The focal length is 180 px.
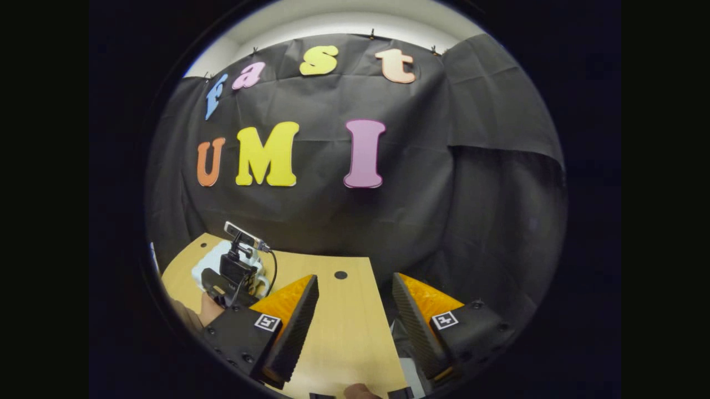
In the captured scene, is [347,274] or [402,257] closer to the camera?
[347,274]

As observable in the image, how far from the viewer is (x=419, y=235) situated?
796 millimetres

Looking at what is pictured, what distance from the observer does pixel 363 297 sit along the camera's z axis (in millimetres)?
542

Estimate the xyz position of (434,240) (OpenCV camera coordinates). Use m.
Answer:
(0.396, 0.217, 0.812)

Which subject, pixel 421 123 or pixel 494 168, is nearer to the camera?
pixel 494 168

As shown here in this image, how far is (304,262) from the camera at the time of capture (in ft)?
2.413

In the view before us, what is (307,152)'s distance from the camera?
674 millimetres

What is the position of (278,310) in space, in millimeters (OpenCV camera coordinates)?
(-48, 74, 79)

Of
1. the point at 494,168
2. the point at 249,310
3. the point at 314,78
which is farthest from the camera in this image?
the point at 314,78

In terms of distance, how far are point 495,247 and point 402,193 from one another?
50.2 cm

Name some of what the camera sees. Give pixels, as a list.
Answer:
- suitcase [211, 266]

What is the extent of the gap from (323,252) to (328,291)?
26.2 cm

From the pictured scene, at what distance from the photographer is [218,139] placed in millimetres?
672

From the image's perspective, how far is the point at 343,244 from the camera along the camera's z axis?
78.9 cm

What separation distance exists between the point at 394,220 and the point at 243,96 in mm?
1084

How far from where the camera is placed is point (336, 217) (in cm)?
75.0

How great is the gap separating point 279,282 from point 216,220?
0.604 meters

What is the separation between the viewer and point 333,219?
2.468 ft
